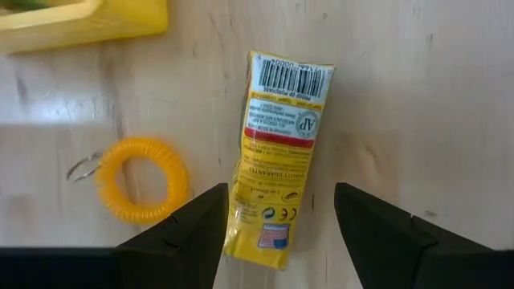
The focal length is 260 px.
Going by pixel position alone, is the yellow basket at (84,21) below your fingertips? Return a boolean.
False
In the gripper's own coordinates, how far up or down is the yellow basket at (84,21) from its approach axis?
Up 2.7in
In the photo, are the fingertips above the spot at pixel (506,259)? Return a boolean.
True
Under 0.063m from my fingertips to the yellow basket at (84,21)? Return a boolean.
False
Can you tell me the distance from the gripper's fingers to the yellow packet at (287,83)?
Around 1.7in
